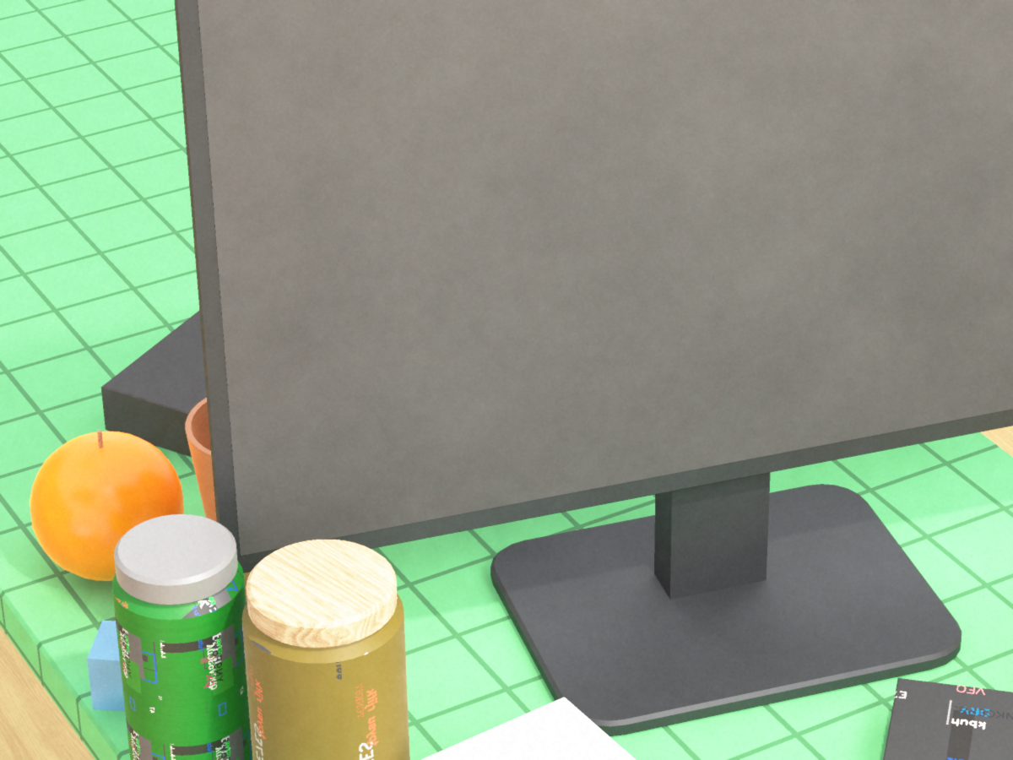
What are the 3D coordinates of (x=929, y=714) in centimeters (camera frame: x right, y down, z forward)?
(20.8, 16.5, 144.7)

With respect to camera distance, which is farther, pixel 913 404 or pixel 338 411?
pixel 913 404

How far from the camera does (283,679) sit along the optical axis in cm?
136.8

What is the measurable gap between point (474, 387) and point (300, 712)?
0.611 feet

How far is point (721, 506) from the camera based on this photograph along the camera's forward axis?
1.544 m

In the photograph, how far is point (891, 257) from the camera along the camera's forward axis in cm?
148.3

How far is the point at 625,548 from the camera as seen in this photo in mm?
1607

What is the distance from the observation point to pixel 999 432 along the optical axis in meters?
3.056

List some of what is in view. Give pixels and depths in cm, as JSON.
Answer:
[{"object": "monitor", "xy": [609, 308], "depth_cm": 144.6}]

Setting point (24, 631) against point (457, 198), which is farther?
point (24, 631)

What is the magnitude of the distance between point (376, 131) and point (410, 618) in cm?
32.4

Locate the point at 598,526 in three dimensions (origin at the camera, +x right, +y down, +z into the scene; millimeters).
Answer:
(51, 81, 1625)

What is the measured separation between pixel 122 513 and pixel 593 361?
0.278 m

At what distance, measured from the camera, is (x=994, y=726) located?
4.720 ft

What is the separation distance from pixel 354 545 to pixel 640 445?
0.571ft

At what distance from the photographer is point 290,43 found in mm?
1321

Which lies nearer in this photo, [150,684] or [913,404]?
[150,684]

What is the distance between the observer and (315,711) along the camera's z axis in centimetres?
137.3
